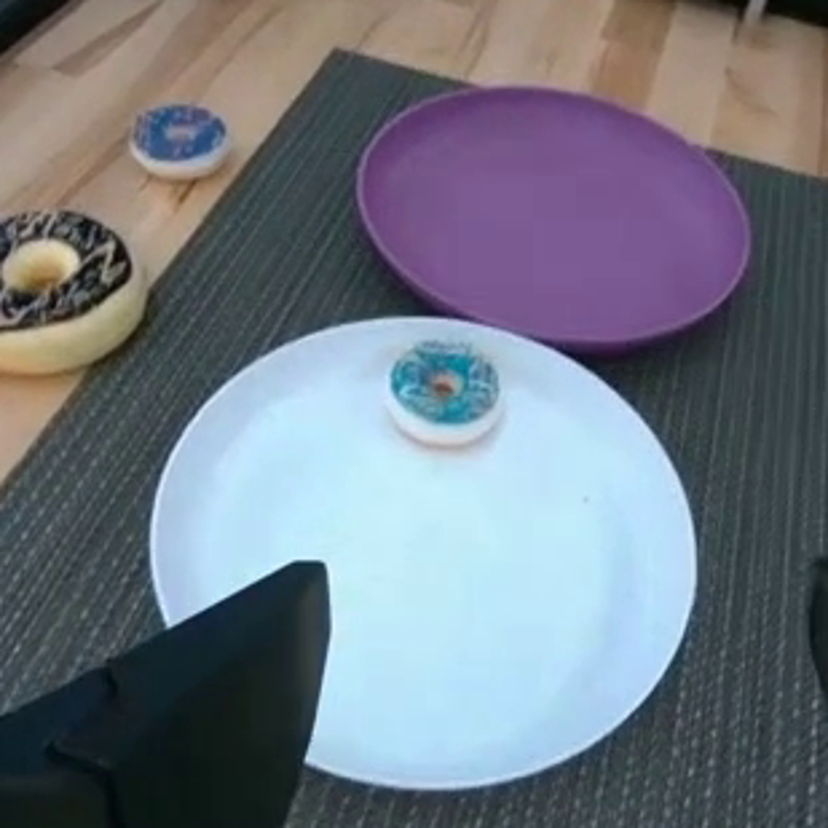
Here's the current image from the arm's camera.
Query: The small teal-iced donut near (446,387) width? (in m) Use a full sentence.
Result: The width across the small teal-iced donut near (446,387) works out to 0.045 metres.
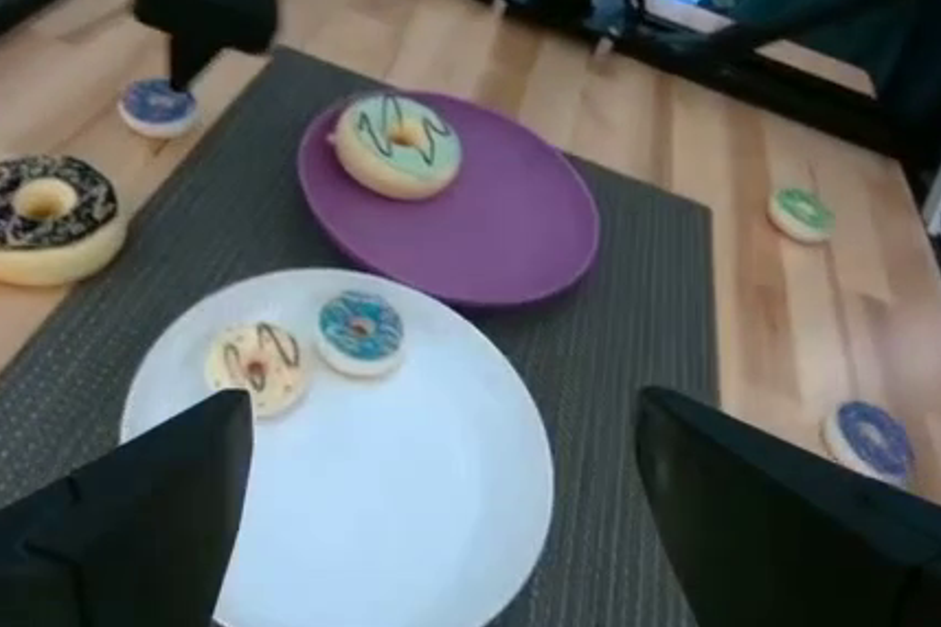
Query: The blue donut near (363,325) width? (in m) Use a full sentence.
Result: The width across the blue donut near (363,325) works out to 0.043 metres.
